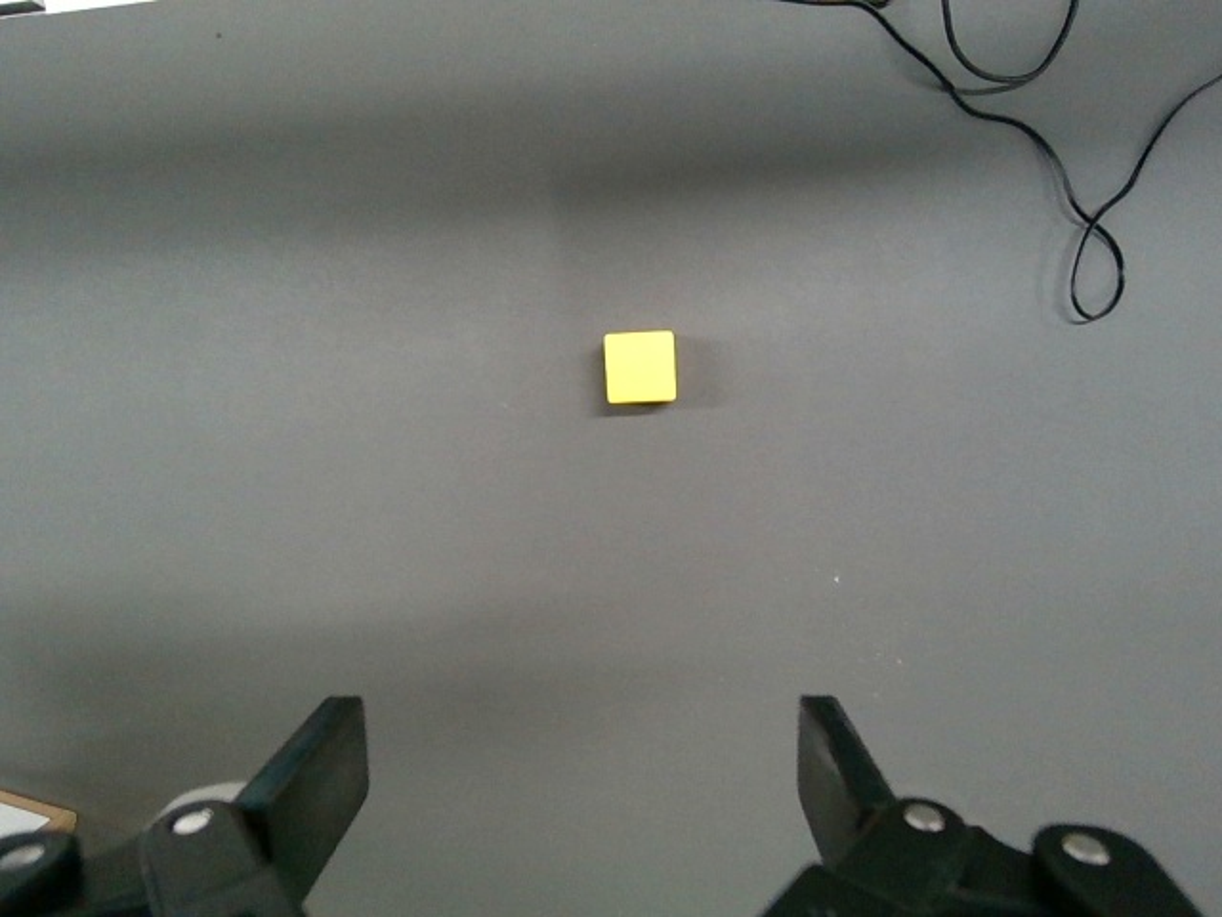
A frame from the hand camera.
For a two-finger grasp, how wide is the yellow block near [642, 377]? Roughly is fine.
5 cm
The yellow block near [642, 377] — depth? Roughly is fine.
53 cm
